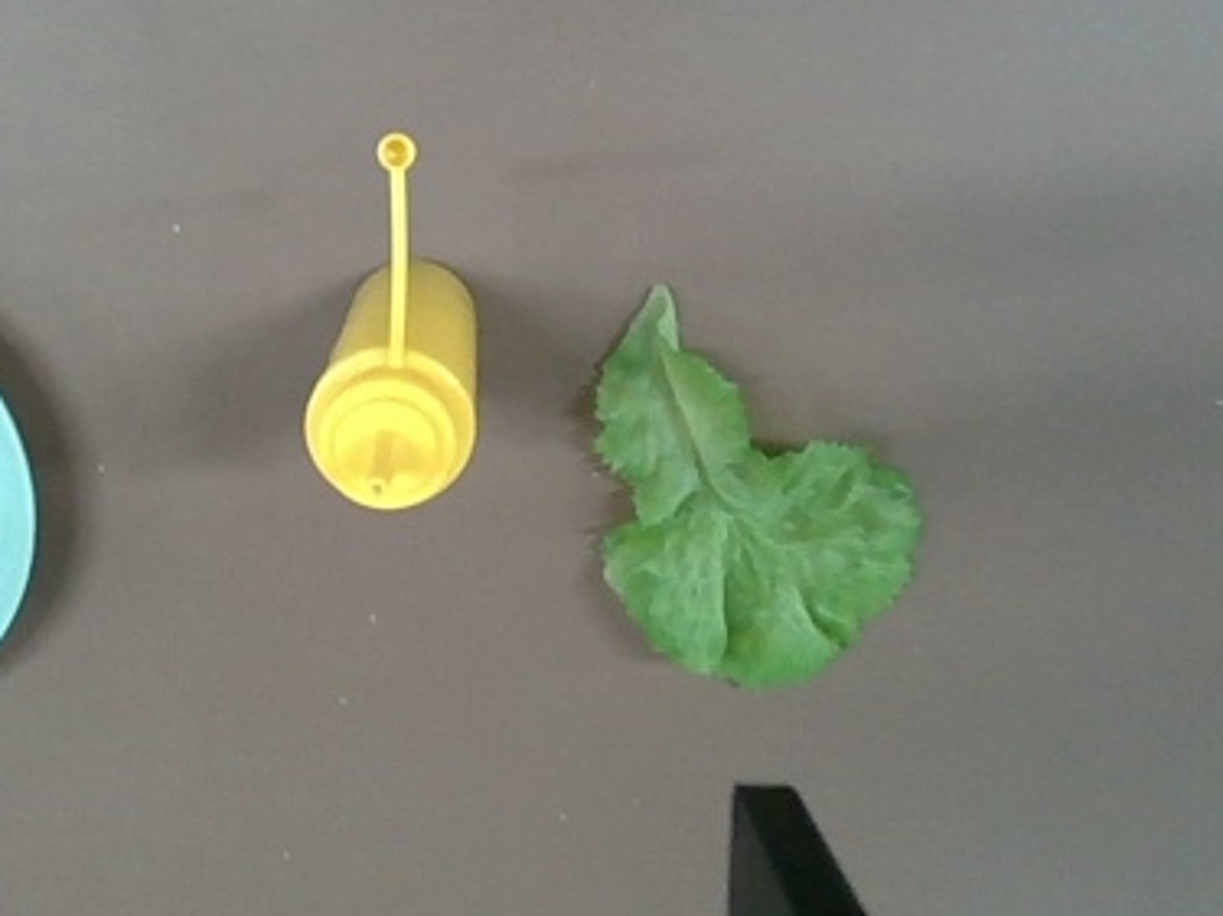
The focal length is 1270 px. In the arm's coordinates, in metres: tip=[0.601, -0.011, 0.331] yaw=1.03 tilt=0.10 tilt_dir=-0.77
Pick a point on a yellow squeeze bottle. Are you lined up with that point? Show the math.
Yellow squeeze bottle: at (392, 405)
Going straight down, the gripper lands at: (422, 431)
Error right in the image: about -0.008 m
Error up in the image: about 0.007 m
Image right, in the arm's axes = (cos(yaw), sin(yaw)) = (cos(1.03), sin(1.03)) = (0.515, 0.857)
Image up, in the arm's axes = (-sin(yaw), cos(yaw)) = (-0.857, 0.515)
Move = error right * image right + error up * image up = -0.008 * (0.515, 0.857) + 0.007 * (-0.857, 0.515) = (-0.010, -0.003) m
Goal = tip + move = (0.601, -0.011) + (-0.010, -0.003) = (0.591, -0.014) m
Distance to move = sqrt((-0.010)^2 + (-0.003)^2) = 0.010 m
Lined up (within 0.02 m)? 0.010 < 0.02, so yes
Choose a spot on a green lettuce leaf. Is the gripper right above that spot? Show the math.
Green lettuce leaf: at (754, 562)
Going straight down, the gripper lands at: (422, 431)
Error right in the image: about 0.124 m
Error up in the image: about -0.096 m
Image right, in the arm's axes = (cos(yaw), sin(yaw)) = (cos(1.03), sin(1.03)) = (0.515, 0.857)
Image up, in the arm's axes = (-sin(yaw), cos(yaw)) = (-0.857, 0.515)
Move = error right * image right + error up * image up = 0.124 * (0.515, 0.857) + (-0.096) * (-0.857, 0.515) = (0.146, 0.057) m
Goal = tip + move = (0.601, -0.011) + (0.146, 0.057) = (0.747, 0.046) m
Distance to move = sqrt(0.146^2 + 0.057^2) = 0.157 m
Lined up (within 0.02 m)? 0.157 >= 0.02, so no
